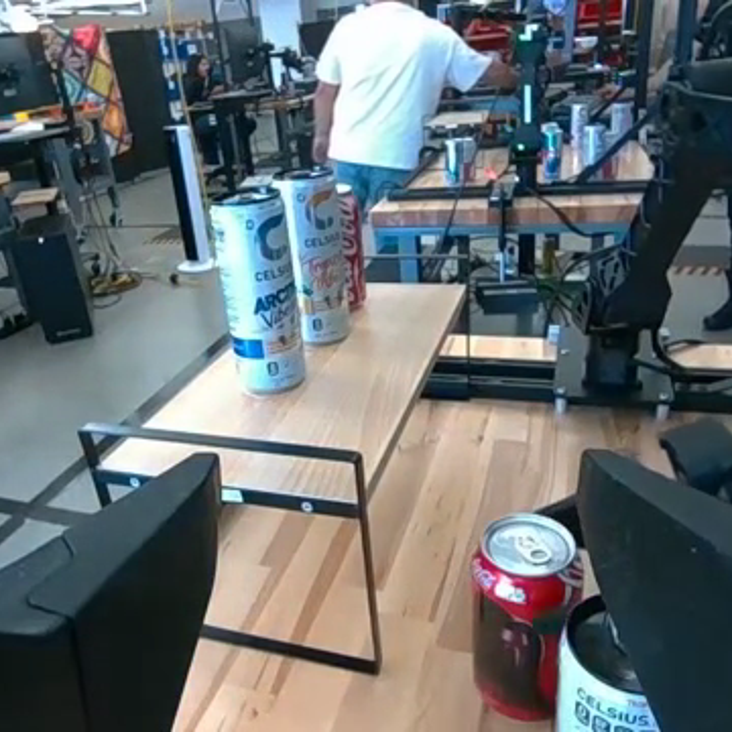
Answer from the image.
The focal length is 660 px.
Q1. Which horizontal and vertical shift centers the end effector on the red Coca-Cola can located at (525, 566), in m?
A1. Shift 0.091 metres to the right and 0.171 metres down.

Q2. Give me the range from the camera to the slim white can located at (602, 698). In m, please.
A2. The depth is 0.267 metres.

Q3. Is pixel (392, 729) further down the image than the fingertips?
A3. Yes.

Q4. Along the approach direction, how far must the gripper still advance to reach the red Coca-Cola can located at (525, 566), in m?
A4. 0.211 metres or so.

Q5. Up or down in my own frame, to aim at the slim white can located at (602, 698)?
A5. Should be down.

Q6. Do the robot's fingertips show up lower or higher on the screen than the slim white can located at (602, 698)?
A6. The robot's fingertips are higher in the picture.

